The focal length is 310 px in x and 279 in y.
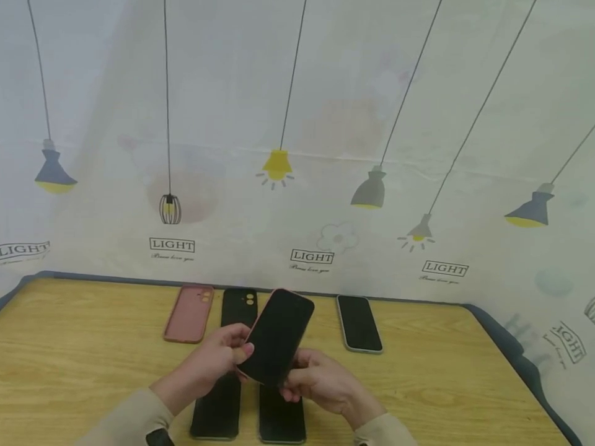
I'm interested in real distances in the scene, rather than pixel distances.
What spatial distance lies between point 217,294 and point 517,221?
24.20 inches

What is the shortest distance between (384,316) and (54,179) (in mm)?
705

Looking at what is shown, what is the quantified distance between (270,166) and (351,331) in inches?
18.12

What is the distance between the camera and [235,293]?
677mm

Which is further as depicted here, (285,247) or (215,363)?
(285,247)

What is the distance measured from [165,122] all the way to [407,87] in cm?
39.4

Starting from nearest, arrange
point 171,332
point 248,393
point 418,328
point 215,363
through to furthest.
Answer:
point 215,363 < point 248,393 < point 171,332 < point 418,328

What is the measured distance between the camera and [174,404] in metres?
0.364

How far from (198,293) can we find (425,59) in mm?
626

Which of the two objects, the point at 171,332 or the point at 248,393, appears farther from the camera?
the point at 171,332

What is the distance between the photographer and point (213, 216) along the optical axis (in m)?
0.596

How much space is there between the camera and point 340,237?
655 mm

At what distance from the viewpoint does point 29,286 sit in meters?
0.594

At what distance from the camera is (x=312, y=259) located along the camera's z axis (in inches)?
26.39

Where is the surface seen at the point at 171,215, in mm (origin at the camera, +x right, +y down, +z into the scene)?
(-244, -16, 580)

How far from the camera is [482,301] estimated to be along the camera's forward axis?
74.9 cm

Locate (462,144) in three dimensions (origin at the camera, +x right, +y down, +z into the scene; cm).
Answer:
(28.0, -14.9, 57.0)

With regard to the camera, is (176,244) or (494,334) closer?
(176,244)

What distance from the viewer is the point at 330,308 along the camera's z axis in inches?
27.34

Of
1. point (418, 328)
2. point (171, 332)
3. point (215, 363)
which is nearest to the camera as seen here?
point (215, 363)

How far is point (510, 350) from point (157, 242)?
75.6 centimetres

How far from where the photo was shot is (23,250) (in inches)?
21.13

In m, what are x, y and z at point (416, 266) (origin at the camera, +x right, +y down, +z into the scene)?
(0.257, 0.107, 0.715)
